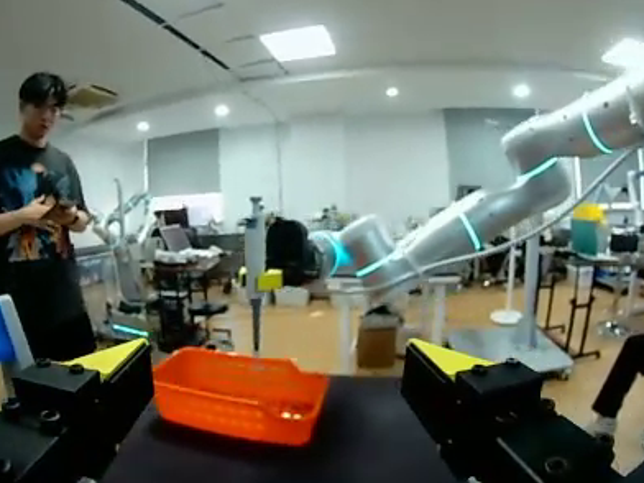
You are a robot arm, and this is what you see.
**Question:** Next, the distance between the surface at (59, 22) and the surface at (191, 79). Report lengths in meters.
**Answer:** ~1.88 metres

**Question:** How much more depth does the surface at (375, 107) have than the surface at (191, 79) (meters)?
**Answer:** My estimate is 1.50 metres.

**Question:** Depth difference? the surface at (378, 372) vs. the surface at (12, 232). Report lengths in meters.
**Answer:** by 1.37 metres

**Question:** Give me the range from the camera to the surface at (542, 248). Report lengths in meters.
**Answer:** Looks like 2.25 metres.

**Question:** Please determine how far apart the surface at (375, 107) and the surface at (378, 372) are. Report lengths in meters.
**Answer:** Straight line: 3.97 metres.

